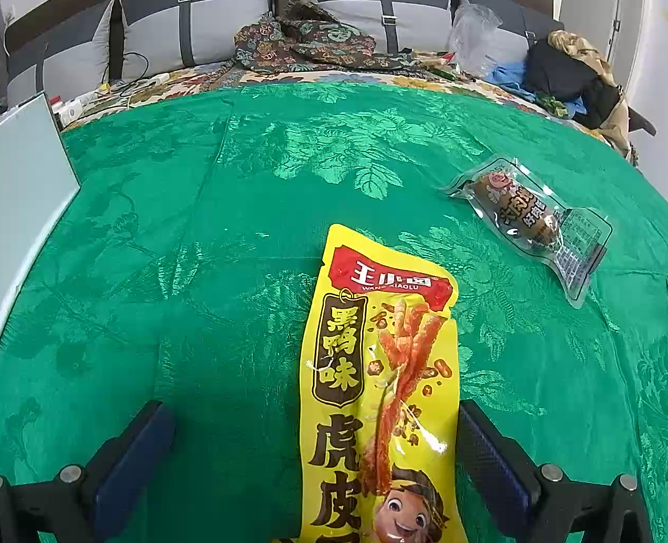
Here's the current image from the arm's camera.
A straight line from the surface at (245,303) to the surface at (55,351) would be 0.104 metres long.
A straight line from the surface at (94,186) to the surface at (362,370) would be 0.259 metres long.
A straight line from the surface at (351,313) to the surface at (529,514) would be 0.090 metres long.
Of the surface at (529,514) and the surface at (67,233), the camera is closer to the surface at (529,514).
